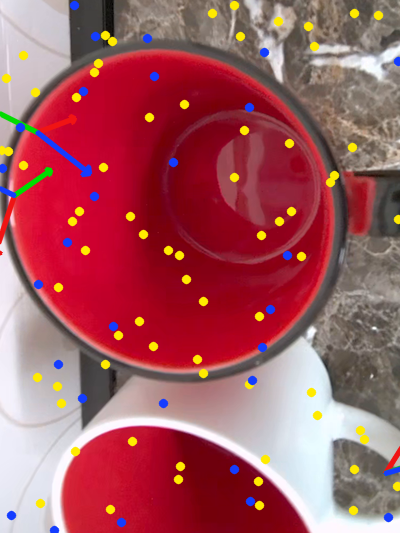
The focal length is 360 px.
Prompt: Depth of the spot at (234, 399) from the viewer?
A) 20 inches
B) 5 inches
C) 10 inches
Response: B) 5 inches

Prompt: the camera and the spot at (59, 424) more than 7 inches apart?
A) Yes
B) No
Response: A) Yes

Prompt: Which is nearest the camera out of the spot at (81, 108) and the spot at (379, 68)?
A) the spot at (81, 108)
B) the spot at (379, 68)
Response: A) the spot at (81, 108)

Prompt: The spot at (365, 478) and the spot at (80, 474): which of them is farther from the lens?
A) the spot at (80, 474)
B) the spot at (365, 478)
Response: B) the spot at (365, 478)

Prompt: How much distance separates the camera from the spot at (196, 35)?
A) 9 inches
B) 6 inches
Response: B) 6 inches

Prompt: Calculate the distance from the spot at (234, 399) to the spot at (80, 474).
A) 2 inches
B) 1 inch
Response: A) 2 inches

